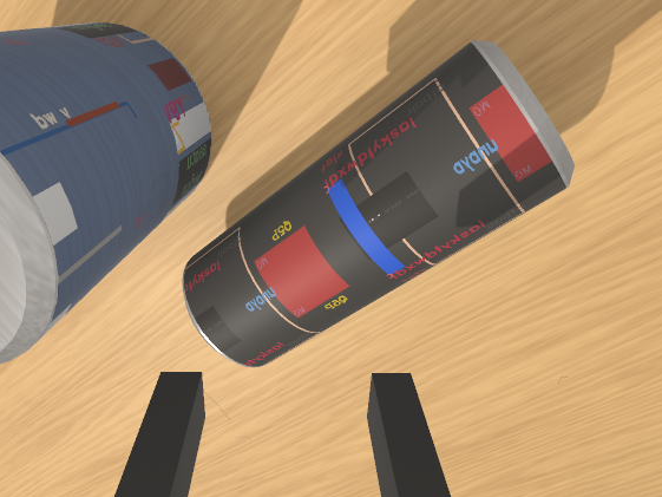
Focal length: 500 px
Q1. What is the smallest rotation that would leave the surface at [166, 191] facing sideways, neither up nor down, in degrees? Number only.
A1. 0

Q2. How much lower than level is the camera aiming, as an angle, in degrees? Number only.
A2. 62

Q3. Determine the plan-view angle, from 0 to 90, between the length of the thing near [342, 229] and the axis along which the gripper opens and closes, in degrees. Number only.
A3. 42

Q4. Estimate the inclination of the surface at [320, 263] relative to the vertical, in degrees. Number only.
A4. 81

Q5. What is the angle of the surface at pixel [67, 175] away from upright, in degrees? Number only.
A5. 0

